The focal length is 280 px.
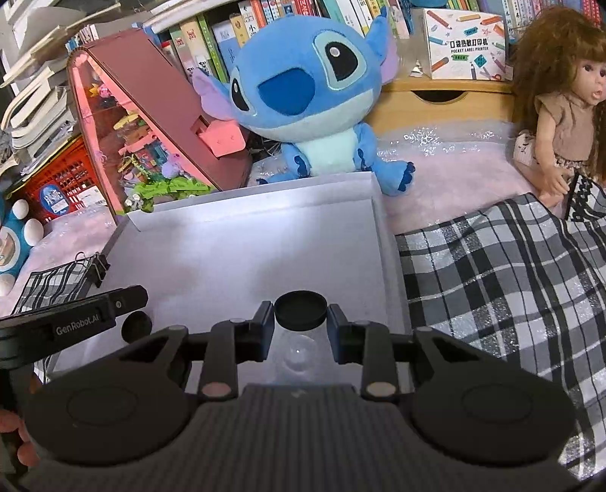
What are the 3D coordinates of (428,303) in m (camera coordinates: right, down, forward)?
(0.092, 0.045, 0.184)

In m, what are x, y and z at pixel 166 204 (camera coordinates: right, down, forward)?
(-0.153, -0.042, 0.298)

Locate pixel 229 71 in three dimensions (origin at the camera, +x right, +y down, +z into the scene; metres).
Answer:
(-0.096, -0.233, 0.327)

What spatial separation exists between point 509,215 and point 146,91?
0.361m

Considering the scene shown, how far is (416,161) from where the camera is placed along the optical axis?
298 millimetres

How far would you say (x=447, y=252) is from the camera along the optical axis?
0.205 m

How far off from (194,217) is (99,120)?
158mm

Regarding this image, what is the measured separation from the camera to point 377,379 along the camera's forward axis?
0.197ft

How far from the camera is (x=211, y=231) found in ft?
0.924

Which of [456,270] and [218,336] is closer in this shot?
[218,336]

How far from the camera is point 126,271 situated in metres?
0.271

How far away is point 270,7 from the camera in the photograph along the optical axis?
25.8 centimetres

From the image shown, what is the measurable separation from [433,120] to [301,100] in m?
0.199

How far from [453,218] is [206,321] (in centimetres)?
23.1

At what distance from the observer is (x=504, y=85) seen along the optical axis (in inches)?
9.96

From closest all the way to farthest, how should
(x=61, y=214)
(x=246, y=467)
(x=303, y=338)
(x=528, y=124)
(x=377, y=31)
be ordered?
1. (x=246, y=467)
2. (x=303, y=338)
3. (x=377, y=31)
4. (x=528, y=124)
5. (x=61, y=214)

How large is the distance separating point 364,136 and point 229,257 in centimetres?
17.0

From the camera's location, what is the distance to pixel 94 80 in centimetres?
19.3

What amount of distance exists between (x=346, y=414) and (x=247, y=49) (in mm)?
263

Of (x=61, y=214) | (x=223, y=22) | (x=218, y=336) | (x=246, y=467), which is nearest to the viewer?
(x=246, y=467)

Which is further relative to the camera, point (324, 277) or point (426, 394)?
point (324, 277)

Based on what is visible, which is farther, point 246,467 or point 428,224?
point 428,224

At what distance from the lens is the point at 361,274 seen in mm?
213
